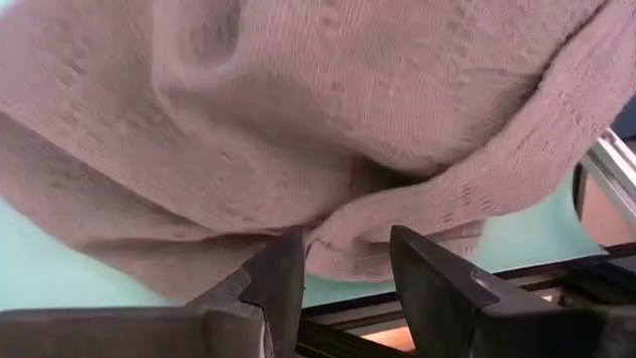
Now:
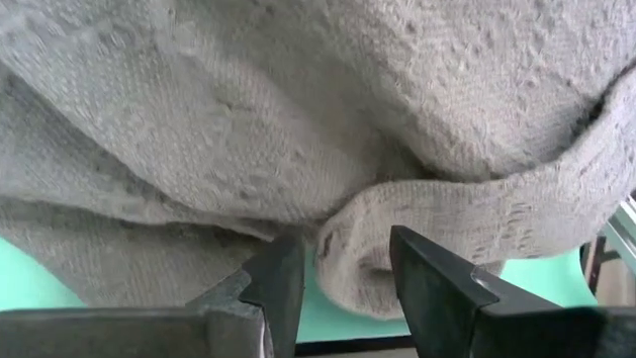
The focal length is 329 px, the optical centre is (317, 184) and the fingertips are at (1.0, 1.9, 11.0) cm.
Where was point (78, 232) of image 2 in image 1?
[149, 252]
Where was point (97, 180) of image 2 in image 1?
[152, 219]
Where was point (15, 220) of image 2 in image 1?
[109, 251]
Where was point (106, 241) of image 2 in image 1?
[169, 254]
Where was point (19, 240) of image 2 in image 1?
[114, 262]
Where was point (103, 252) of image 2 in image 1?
[168, 261]
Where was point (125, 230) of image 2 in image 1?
[179, 245]
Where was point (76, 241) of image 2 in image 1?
[150, 257]
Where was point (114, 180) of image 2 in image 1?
[163, 217]
